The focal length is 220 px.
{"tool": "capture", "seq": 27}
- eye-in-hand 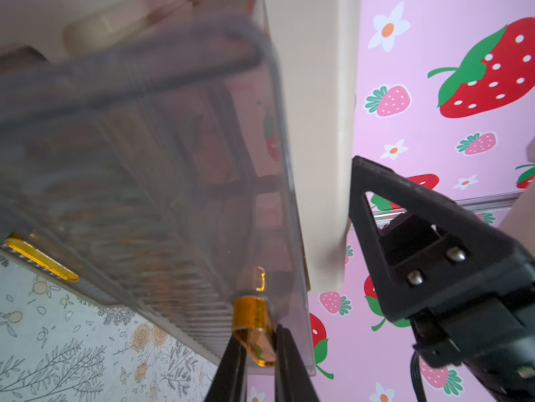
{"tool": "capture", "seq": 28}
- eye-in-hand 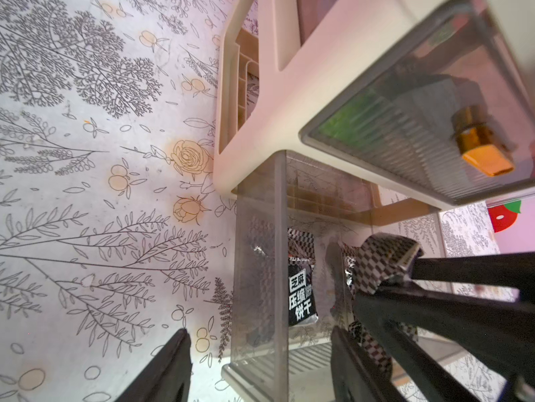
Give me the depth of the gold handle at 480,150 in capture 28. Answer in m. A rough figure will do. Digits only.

0.11

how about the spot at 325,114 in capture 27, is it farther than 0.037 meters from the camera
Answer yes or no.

Yes

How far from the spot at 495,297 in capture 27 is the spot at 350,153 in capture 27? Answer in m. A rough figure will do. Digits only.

0.08

